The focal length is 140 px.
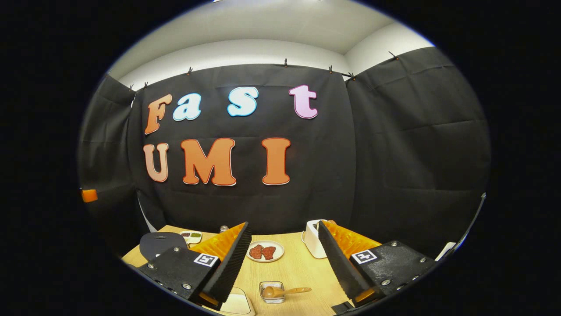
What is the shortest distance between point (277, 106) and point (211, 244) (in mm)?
886

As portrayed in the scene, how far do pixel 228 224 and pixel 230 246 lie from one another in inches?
33.91

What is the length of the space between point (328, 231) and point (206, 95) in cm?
101.3

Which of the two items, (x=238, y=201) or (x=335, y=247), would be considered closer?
(x=335, y=247)

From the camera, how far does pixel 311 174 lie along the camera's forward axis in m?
0.892

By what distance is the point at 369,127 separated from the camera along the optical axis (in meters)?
0.839

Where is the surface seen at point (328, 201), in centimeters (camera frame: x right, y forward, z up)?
(33.0, 91.8, -32.2)

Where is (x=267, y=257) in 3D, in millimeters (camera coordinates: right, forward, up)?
(-66, 517, -517)

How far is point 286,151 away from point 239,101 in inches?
18.81

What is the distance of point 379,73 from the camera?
625 mm

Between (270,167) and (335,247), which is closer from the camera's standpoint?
(335,247)

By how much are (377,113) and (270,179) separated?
2.939 ft

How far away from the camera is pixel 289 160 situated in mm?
864

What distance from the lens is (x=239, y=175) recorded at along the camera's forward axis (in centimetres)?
80.3

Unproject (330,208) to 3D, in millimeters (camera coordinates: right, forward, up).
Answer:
(358, 923, -389)

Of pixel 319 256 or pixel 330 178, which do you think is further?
pixel 330 178

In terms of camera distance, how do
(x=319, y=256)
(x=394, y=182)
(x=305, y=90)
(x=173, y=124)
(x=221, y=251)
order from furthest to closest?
1. (x=305, y=90)
2. (x=173, y=124)
3. (x=394, y=182)
4. (x=319, y=256)
5. (x=221, y=251)

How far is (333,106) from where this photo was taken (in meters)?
0.918

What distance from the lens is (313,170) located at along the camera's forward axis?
2.932 feet

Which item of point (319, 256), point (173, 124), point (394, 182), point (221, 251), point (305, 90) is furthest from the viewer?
point (305, 90)

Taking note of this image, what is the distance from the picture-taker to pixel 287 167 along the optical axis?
86.1 centimetres

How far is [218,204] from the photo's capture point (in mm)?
779

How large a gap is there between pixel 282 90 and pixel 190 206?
108.5cm
